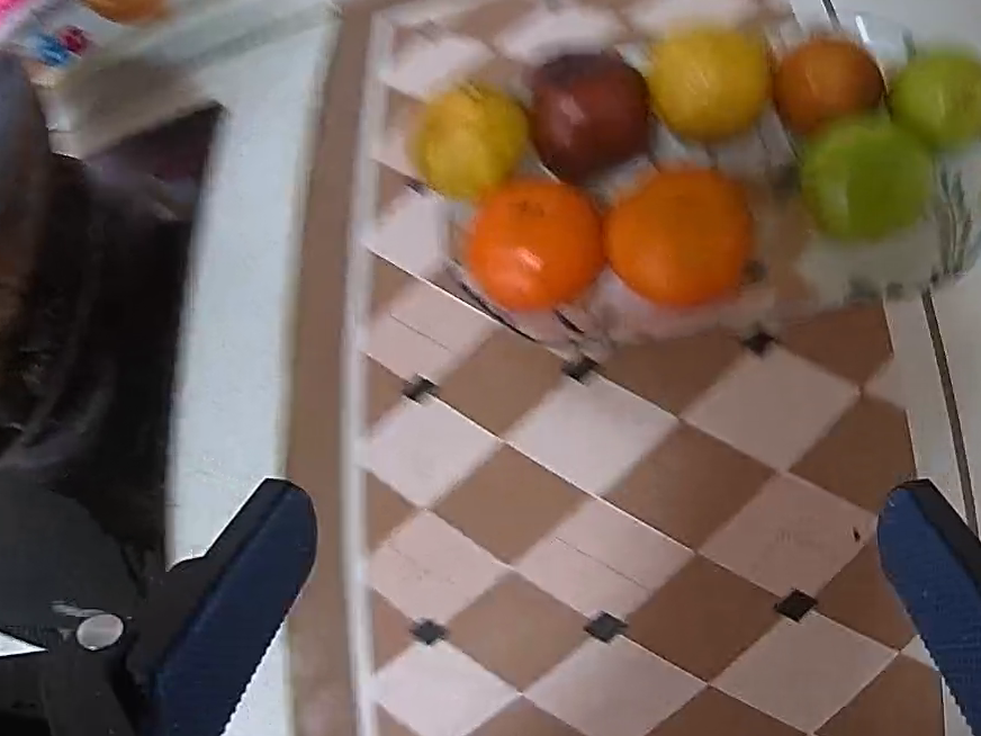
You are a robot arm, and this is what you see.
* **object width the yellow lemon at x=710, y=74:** 2.2 inches.
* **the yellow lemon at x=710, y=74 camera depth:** 11.7 inches.
